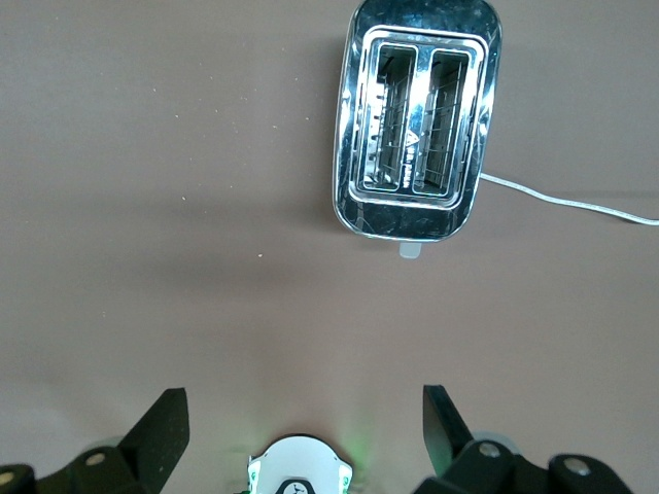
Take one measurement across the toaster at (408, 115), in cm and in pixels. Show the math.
Actual size: about 15.5 cm
Edge pixels: (338, 105), (488, 128)
Size in pixels = sqrt((488 - 338)^2 + (128 - 105)^2) = 152 px
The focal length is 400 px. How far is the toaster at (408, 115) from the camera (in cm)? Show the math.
Depth = focal length * actual size / size in pixels = 400 * 15.5 / 152 = 40.8 cm
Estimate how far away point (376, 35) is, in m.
0.379
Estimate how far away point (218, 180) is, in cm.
59.2
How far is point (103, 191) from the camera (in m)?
0.599
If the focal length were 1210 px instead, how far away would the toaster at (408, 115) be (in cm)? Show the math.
Depth = focal length * actual size / size in pixels = 1210 * 15.5 / 152 = 123.4 cm
